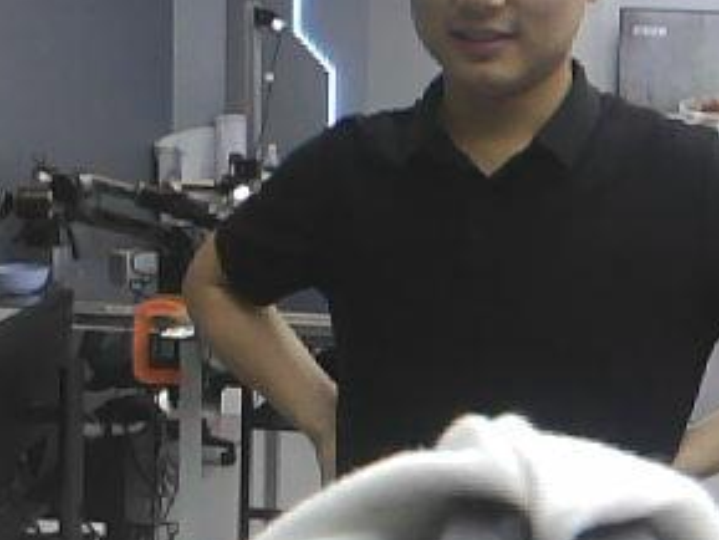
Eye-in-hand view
### How do the surface at (707, 93) and the surface at (220, 292) compare, which is closer to the camera? Answer in JSON.
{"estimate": "surface at (220, 292)"}

### Compare the depth of the surface at (55, 372) and the surface at (695, 242); which is closer to the camera? Answer in JSON.
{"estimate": "surface at (695, 242)"}

### Please report the distance between the lens and the surface at (43, 192). Report lengths in feet. Answer in JSON.
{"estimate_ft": 10.2}

